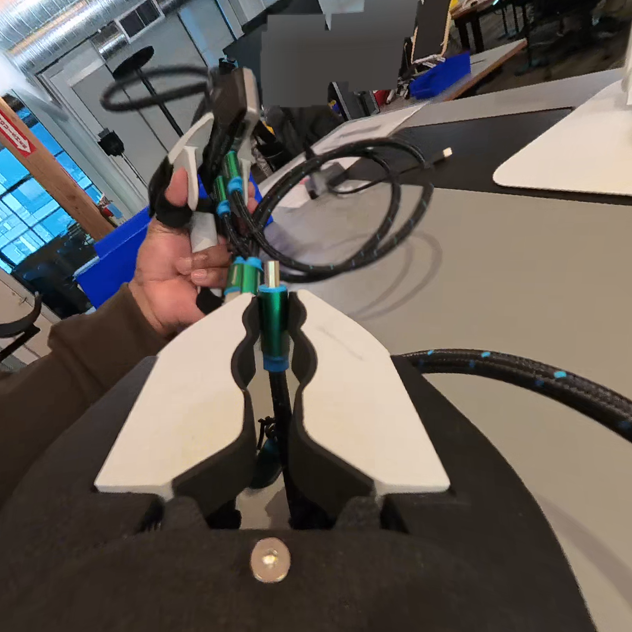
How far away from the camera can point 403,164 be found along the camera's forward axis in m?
0.446

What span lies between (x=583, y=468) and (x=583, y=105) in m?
0.335

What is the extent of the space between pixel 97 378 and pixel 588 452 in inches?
13.67

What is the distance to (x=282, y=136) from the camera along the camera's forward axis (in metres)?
1.312

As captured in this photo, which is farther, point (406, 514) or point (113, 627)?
point (406, 514)

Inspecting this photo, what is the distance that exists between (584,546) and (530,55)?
4866 millimetres

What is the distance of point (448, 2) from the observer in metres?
2.322

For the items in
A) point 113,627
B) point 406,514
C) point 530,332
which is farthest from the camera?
point 530,332

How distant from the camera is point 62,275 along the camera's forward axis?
440.4cm

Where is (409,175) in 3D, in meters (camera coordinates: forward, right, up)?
(0.412, 0.102, 0.160)

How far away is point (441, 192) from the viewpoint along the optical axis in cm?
34.8

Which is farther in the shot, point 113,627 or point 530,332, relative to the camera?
point 530,332

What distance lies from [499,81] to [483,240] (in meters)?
4.594

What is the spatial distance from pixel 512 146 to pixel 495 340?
0.796 feet

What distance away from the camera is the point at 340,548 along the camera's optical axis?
2.03 inches

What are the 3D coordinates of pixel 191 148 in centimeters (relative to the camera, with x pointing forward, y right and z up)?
(27.4, -10.4, 13.6)

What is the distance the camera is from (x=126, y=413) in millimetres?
73

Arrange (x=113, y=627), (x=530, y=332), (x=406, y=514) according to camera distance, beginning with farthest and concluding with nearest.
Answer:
(x=530, y=332) > (x=406, y=514) > (x=113, y=627)

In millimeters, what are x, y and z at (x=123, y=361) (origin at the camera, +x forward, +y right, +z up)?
(310, -185, -43)

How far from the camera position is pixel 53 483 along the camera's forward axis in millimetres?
58

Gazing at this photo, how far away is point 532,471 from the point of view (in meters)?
0.148
